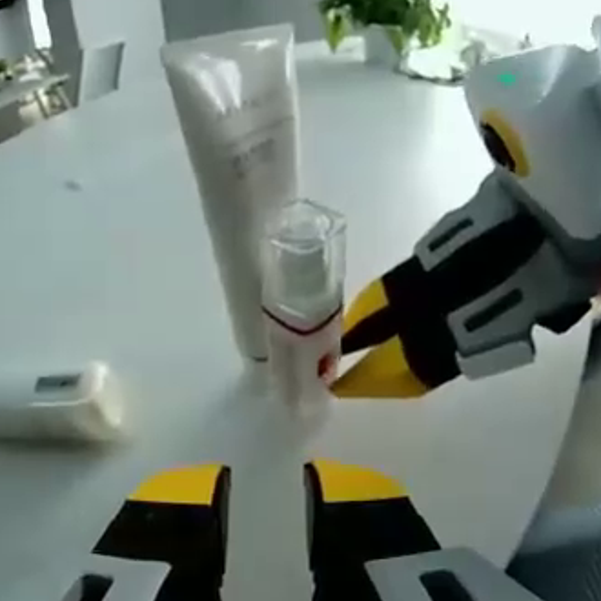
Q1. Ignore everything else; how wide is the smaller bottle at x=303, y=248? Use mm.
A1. It measures about 31 millimeters.

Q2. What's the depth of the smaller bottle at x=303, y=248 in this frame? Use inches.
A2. Looks like 5.2 inches.

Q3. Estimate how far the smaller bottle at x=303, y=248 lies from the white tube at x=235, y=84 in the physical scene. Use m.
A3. Just about 0.061 meters.

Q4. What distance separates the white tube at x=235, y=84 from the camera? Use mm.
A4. 118 millimeters from the camera.

